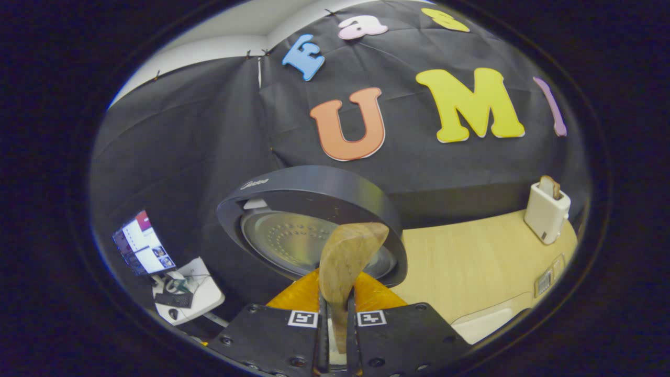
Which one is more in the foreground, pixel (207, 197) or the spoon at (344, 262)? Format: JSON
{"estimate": "spoon at (344, 262)"}
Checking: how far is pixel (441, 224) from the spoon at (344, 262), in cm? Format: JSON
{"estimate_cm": 67.1}
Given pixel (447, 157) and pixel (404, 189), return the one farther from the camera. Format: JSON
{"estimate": "pixel (404, 189)"}
